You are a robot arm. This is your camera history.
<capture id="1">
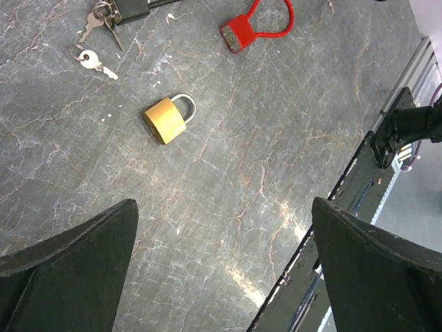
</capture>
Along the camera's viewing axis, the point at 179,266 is 0.311 meters out.
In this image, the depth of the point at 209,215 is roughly 0.334 meters.
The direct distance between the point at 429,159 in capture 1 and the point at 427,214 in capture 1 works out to 0.130 meters.
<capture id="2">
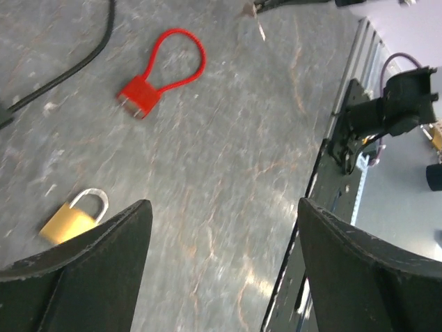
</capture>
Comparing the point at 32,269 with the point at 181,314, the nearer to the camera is the point at 32,269.
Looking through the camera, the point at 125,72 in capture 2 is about 0.318 meters away.
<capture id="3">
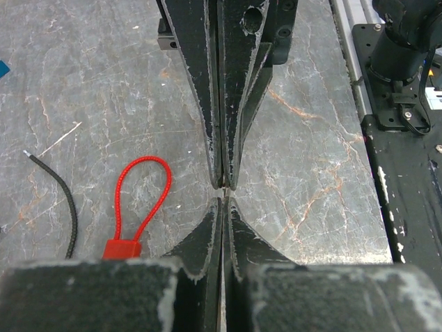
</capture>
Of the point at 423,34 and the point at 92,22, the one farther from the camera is the point at 92,22.
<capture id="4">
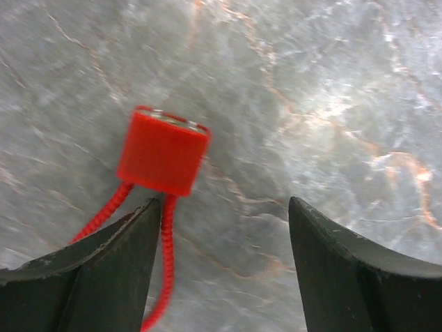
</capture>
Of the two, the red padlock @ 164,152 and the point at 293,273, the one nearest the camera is the red padlock @ 164,152.
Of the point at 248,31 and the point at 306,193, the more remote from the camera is the point at 306,193.
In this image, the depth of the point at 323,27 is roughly 0.130 meters.
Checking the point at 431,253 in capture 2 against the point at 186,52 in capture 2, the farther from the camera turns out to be the point at 431,253 in capture 2.
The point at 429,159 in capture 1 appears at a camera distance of 0.700 meters.
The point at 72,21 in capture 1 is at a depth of 0.256 meters.
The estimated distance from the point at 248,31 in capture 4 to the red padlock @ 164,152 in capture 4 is 0.063 meters.
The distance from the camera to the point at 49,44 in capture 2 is 0.278 meters.
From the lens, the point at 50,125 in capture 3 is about 0.407 meters away.
